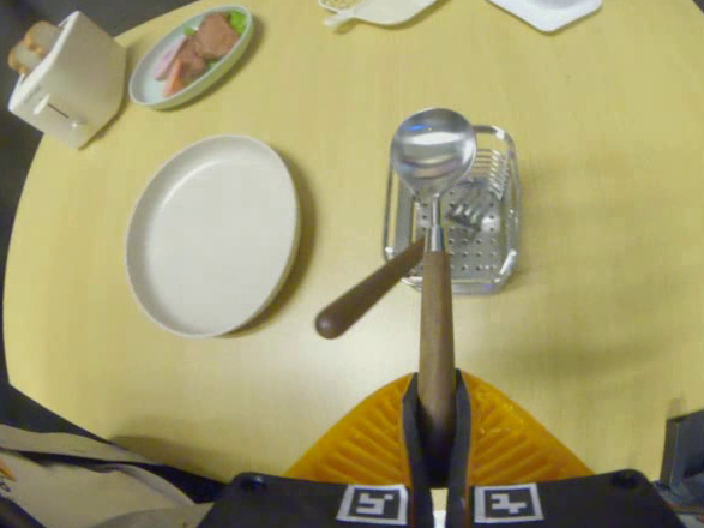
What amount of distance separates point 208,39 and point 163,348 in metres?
0.449

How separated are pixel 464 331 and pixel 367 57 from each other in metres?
0.345

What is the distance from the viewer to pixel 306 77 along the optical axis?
398 mm

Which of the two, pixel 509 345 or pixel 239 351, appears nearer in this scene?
pixel 509 345

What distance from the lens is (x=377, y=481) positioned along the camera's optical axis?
8.0 cm

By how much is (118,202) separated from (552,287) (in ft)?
1.647

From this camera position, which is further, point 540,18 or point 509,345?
point 540,18

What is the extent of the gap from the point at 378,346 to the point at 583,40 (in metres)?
0.427

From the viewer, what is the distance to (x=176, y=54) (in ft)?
1.479

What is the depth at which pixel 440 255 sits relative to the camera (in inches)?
6.35

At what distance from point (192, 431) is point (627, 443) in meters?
0.392

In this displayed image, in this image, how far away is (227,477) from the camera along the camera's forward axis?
1.039 ft

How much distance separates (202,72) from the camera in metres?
0.439

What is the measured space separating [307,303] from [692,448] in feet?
1.181

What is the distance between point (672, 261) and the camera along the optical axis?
0.814 feet

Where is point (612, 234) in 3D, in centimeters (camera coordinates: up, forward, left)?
(2.5, 27.0, -21.1)

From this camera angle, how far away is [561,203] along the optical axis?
28.8 centimetres

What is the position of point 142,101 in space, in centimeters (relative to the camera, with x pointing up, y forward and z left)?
(24.6, 45.6, 31.5)

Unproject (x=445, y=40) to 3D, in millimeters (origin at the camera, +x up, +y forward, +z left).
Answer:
(284, 360, -90)

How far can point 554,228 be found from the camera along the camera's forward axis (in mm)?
286

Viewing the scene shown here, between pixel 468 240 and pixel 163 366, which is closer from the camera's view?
pixel 468 240
